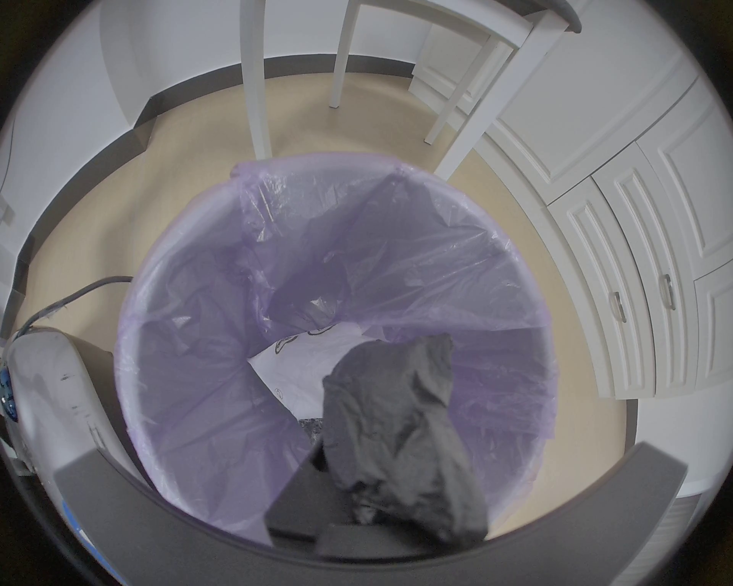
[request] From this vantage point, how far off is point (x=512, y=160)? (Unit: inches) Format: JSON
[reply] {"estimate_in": 19.6}
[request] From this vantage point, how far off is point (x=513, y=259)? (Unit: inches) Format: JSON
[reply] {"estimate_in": 4.0}
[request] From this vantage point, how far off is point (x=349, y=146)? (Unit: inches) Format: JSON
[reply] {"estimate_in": 17.2}
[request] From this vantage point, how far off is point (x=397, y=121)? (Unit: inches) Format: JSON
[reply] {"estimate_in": 20.9}
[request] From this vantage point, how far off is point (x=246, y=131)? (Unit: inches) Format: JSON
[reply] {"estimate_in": 15.1}
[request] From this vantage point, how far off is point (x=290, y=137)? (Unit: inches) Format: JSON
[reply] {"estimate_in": 16.0}
